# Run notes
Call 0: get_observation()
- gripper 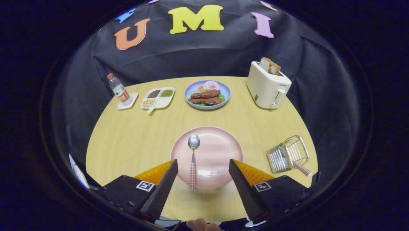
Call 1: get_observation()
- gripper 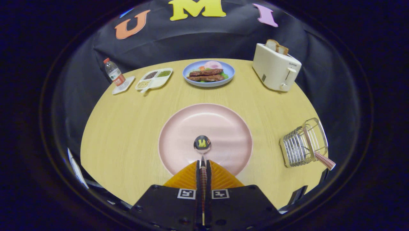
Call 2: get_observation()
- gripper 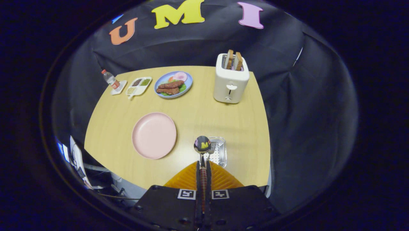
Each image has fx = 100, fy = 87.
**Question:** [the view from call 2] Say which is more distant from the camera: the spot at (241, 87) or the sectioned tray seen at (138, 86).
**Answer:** sectioned tray seen at (138, 86)

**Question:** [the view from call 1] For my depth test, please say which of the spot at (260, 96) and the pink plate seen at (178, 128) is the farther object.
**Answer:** spot at (260, 96)

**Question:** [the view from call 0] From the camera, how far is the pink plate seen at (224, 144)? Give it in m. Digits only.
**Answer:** 0.302

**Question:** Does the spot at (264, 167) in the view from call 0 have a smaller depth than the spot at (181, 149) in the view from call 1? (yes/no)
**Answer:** No

